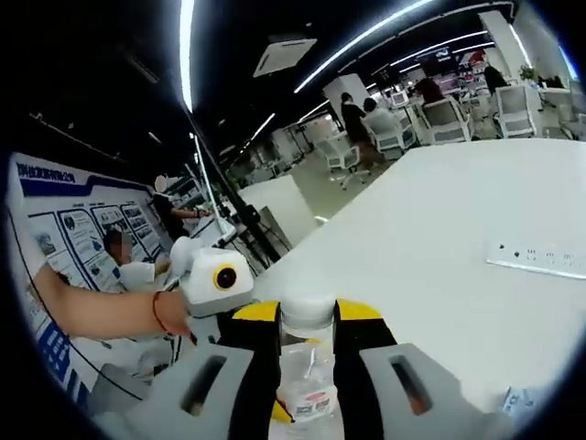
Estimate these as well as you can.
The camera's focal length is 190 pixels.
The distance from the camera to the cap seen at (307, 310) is 3.8 in.
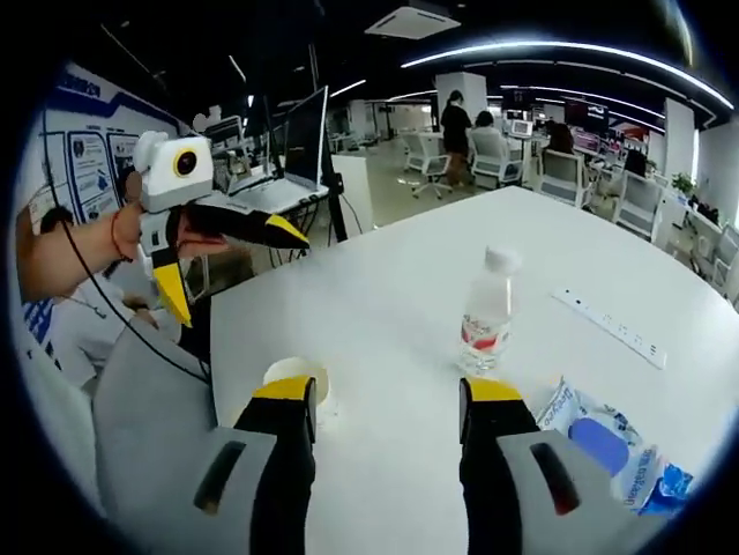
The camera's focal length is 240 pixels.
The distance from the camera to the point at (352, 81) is 159.7 in.
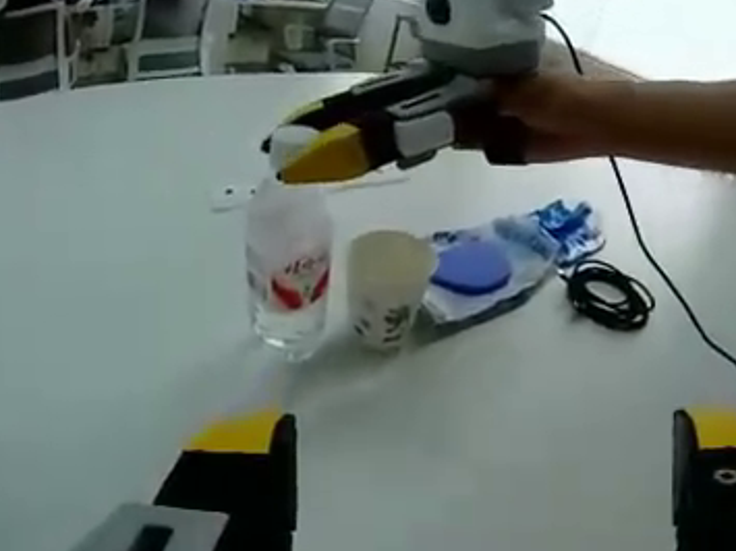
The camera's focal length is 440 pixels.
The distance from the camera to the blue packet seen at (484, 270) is 17.7 in.
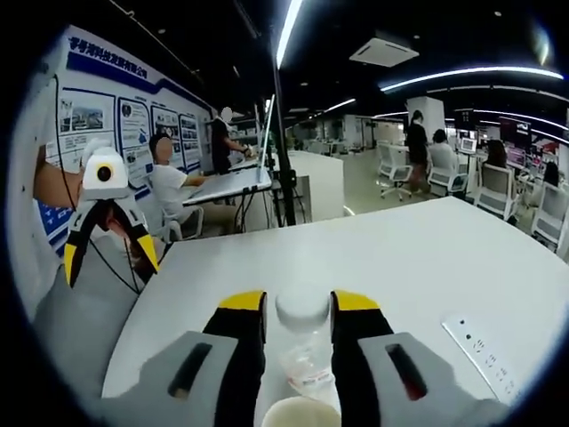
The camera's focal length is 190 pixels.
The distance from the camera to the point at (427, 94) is 144.3 in.
